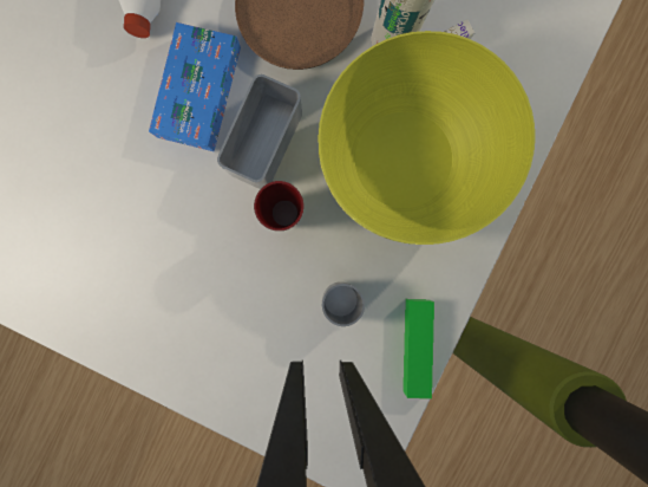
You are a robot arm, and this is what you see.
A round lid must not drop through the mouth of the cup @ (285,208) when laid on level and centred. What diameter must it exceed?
5 centimetres
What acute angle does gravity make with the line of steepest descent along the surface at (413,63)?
23 degrees
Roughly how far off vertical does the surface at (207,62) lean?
90 degrees
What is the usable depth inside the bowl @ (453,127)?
9 centimetres
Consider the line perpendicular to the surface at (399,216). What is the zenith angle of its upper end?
43 degrees
